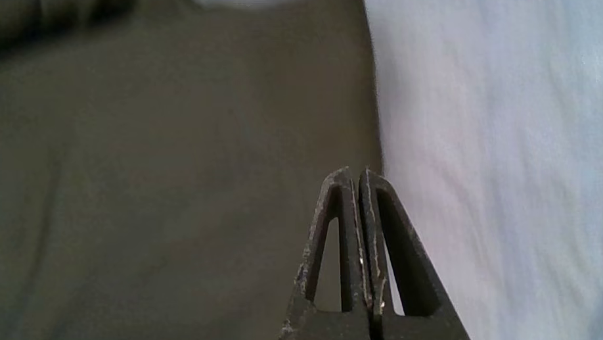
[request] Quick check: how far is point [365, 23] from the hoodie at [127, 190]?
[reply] roughly 156 millimetres
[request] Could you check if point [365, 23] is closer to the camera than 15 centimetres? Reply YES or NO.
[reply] NO.
